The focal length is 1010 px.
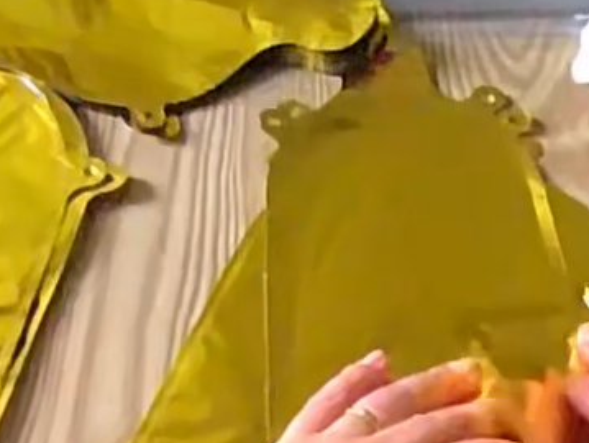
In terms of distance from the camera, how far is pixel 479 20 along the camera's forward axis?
521mm

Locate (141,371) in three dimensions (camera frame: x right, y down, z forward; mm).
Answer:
(-60, 59, 393)

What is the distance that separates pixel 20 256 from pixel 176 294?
68mm

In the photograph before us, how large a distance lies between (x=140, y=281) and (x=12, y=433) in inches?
3.24

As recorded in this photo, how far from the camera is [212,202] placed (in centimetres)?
44.5

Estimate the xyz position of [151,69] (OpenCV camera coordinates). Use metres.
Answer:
(-0.070, -0.074, 0.489)

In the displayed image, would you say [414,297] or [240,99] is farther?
[240,99]

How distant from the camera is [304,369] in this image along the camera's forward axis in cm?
39.1

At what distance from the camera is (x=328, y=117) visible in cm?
47.5

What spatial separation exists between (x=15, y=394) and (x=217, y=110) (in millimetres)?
168

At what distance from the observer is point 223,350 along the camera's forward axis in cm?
39.8

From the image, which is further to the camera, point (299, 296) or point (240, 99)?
point (240, 99)

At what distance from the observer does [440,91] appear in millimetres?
485

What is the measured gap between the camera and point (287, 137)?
0.47 meters

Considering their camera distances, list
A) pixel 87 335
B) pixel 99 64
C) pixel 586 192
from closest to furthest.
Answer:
pixel 87 335, pixel 586 192, pixel 99 64

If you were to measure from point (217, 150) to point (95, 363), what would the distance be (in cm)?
12.1

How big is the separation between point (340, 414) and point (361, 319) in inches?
2.41

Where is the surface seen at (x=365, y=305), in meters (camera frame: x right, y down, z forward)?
(0.028, 0.034, 0.411)

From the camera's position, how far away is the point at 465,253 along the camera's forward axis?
429 mm

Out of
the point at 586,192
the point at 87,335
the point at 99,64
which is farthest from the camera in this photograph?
the point at 99,64

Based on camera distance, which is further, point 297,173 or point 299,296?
point 297,173

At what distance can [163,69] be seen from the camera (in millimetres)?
489

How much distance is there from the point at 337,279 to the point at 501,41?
0.562 feet
